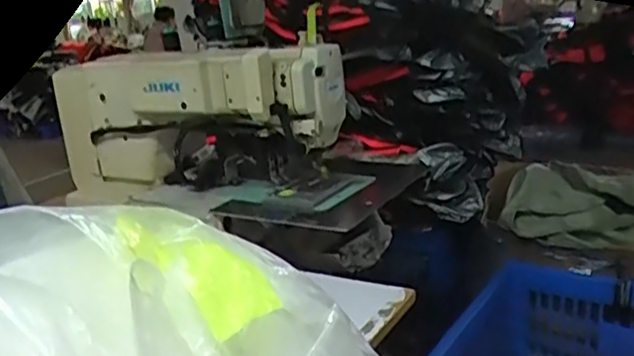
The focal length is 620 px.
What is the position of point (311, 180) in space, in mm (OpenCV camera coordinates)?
(-11, 5, 1115)

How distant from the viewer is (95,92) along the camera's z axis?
115.8 cm

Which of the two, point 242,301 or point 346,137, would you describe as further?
point 346,137

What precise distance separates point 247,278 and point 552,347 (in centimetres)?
132.2

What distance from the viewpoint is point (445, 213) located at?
5.377 feet

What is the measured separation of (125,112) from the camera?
3.740ft

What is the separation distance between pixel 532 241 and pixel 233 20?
3.017 ft

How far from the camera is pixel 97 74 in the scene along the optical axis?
44.84 inches

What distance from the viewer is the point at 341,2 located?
158.8cm

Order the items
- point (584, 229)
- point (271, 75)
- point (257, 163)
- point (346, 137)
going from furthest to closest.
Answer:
point (346, 137) → point (584, 229) → point (257, 163) → point (271, 75)

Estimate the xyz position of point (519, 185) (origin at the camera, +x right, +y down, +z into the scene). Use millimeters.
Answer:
(508, 19, 1547)

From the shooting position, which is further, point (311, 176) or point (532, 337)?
point (532, 337)

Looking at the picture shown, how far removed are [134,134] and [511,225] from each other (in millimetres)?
939

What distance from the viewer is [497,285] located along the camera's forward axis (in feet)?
4.973

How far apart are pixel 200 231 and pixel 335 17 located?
1.290m

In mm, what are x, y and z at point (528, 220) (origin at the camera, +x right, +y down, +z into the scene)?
(521, 105, 1517)

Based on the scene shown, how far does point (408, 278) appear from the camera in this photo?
1854 mm

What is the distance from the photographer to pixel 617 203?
1.559 metres

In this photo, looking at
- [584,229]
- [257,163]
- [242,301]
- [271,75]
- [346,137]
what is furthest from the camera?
[346,137]

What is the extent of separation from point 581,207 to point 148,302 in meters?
1.368

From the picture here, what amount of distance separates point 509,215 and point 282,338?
121.0cm

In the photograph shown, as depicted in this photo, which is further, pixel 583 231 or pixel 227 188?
pixel 583 231

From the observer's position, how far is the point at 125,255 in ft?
1.353
